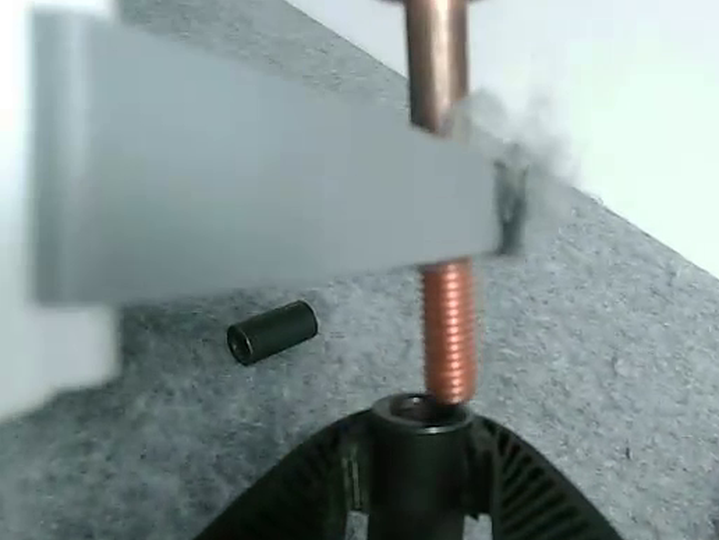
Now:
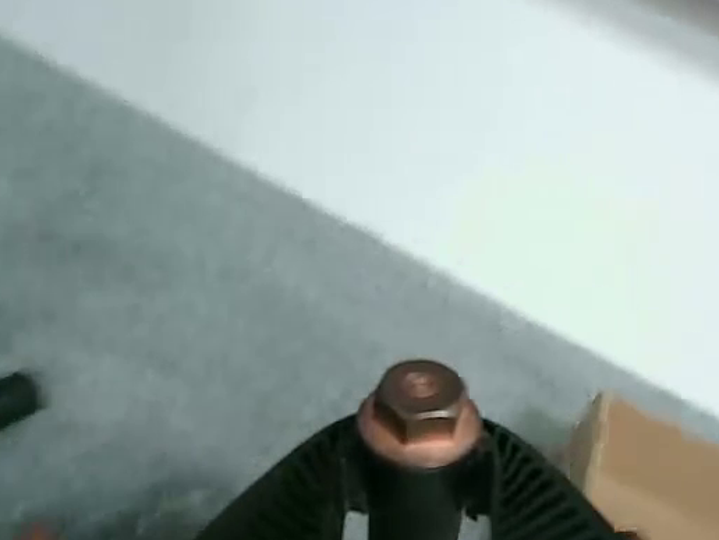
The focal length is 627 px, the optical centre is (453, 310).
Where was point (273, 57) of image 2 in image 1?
[523, 10]
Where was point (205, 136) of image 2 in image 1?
hidden
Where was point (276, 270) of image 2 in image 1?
hidden
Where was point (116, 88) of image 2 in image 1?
[369, 40]
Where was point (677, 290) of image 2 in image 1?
out of view
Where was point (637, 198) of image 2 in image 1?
out of view
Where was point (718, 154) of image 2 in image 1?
out of view
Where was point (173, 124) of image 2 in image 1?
hidden
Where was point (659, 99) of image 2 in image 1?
out of view
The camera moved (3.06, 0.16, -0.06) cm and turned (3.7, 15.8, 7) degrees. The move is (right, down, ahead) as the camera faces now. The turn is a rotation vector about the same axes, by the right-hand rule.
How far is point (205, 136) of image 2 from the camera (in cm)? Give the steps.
In image 1: hidden, so can't triangulate
Depth: about 52.6 cm
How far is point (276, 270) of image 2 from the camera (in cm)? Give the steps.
In image 1: hidden, so can't triangulate
Depth: about 40.9 cm
